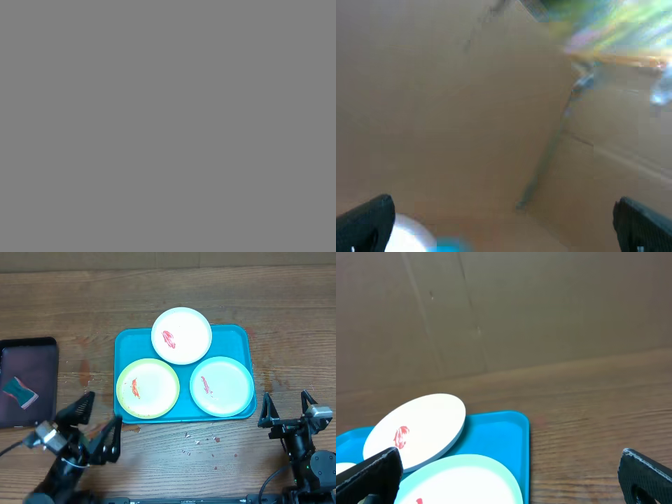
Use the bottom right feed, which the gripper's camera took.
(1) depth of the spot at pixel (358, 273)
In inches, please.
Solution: The spot at pixel (358, 273) sits about 22.9 in away.
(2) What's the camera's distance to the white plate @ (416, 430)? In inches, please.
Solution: The camera is 17.4 in from the white plate @ (416, 430).
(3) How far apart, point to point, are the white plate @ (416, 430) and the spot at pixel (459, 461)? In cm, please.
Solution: Close to 15.3 cm.
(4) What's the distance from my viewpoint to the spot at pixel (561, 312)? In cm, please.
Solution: Estimated at 54.4 cm.
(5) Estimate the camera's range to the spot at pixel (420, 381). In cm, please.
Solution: 69.2 cm or so.
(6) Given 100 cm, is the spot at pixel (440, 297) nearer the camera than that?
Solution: Yes.
